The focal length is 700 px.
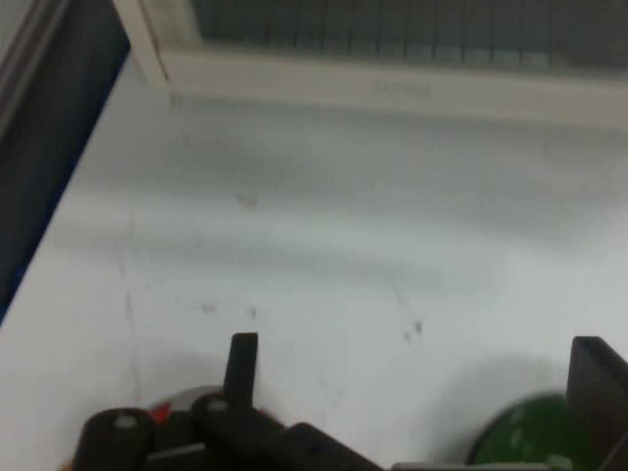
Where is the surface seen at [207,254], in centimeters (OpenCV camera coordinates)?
(-8.6, 1.5, 56.0)

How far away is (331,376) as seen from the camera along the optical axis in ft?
1.72

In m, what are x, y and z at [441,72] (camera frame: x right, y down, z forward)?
(0.099, -0.127, 0.545)

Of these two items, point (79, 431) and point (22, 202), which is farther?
point (22, 202)

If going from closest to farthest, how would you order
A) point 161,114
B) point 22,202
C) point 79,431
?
1. point 79,431
2. point 161,114
3. point 22,202

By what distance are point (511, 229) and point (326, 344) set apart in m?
0.17

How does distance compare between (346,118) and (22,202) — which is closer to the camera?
(346,118)

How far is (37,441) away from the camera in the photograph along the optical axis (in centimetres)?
51.1

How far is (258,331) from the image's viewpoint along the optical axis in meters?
0.53

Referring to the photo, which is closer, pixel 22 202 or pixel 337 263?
pixel 337 263

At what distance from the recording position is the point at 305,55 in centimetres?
55.6

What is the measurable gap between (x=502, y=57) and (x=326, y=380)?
0.980 ft

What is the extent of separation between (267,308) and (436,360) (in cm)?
13.4

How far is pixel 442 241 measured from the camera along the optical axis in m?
0.56

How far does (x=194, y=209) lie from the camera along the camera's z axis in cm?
57.4

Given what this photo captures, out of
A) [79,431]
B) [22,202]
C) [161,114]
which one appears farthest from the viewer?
[22,202]

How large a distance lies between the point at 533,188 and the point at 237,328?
264mm

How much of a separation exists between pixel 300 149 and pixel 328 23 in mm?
108

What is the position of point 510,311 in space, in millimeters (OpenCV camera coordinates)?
(149, 57, 537)

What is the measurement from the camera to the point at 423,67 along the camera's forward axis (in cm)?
54.8

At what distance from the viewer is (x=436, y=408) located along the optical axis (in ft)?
1.69

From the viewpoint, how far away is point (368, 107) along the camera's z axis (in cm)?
59.7

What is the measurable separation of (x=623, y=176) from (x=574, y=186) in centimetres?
4.1
